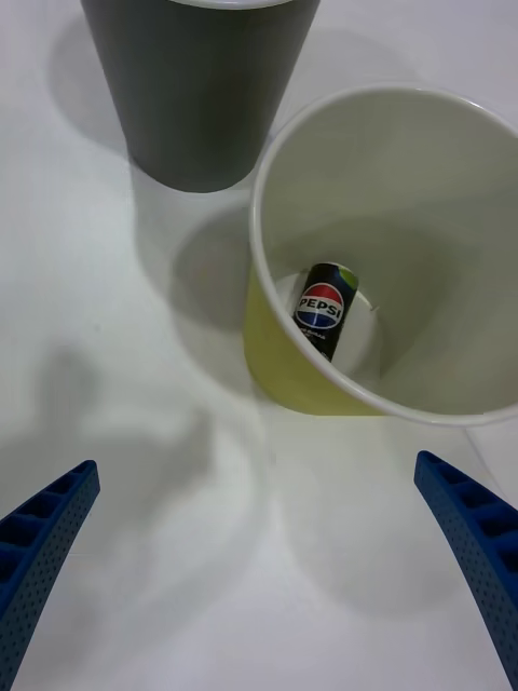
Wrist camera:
Tell me the distance between the camera and pixel (386, 219). A rough figure will do.
Answer: 36 cm.
Range to the Pepsi can? A rough figure will do.
Answer: 40 cm.
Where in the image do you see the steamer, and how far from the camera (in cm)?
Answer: I can't tell, because I don't see any steamer.
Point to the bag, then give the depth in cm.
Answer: I can't find the bag in this picture.
